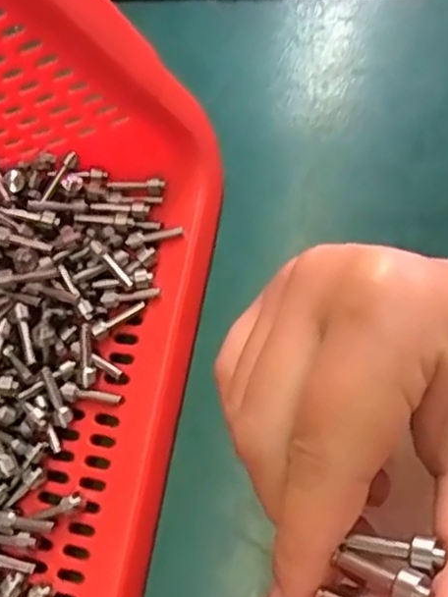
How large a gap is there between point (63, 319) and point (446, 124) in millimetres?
173

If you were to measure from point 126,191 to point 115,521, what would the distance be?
0.12m

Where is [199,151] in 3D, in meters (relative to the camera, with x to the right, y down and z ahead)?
(-0.009, -0.056, 0.258)

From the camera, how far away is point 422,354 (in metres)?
0.14

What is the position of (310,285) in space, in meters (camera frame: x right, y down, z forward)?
(0.021, -0.003, 0.164)

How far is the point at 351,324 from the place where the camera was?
0.15 m

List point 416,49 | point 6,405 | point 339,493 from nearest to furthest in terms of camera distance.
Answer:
point 339,493 → point 6,405 → point 416,49

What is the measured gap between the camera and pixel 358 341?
5.79 inches

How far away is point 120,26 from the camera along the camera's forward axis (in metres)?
0.21

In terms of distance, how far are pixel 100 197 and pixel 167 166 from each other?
0.03 m

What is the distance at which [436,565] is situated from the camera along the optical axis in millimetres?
143

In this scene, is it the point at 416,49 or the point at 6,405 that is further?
the point at 416,49

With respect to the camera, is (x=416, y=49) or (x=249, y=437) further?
(x=416, y=49)

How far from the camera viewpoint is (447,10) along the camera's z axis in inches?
11.38

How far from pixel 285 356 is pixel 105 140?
133mm

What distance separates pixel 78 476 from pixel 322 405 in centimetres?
12.8

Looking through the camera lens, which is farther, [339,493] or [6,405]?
[6,405]

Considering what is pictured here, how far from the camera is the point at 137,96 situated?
0.23 m

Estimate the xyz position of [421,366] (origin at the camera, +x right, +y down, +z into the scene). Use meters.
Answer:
(0.042, 0.014, 0.145)

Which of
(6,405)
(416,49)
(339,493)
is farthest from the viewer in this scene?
(416,49)

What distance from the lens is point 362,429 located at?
144mm

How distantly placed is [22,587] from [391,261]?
171 mm

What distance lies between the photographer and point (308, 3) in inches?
11.57
